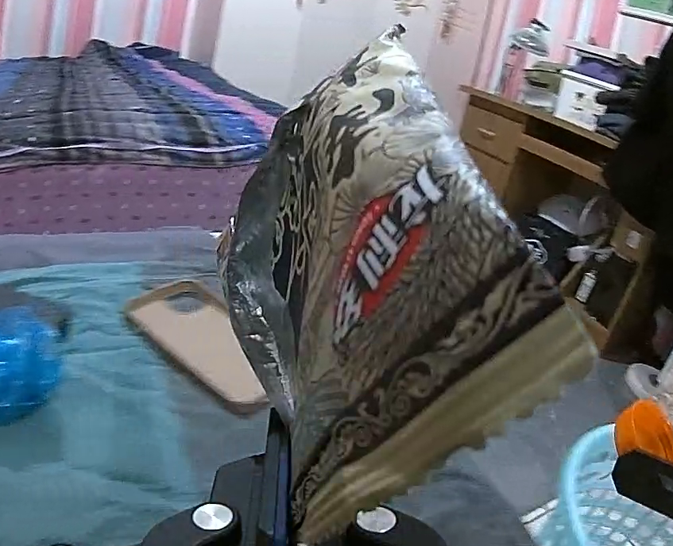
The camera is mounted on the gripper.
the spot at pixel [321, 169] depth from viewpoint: 3.6 inches
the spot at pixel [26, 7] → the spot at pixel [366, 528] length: 113.5 inches
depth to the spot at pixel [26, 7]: 76.6 inches
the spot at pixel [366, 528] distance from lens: 3.0 inches
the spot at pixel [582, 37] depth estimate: 82.9 inches
